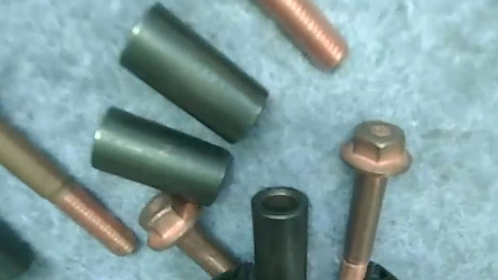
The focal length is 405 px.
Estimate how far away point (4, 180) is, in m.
0.12
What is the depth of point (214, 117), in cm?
10.3
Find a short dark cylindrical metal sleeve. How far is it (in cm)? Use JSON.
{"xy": [280, 242], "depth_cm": 12.3}
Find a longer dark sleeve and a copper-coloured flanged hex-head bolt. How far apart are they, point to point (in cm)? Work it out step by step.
Longer dark sleeve: at (194, 72), depth ≈ 9.7 cm
Copper-coloured flanged hex-head bolt: at (367, 214), depth ≈ 12.6 cm
Gap across the image ≈ 5.9 cm
Depth gap = 12.6 - 9.7 = 2.9 cm
Total distance = √(gap across the image² + depth gap²) = √(5.9² + 2.9²) = 6.6 cm
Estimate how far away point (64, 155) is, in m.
0.12
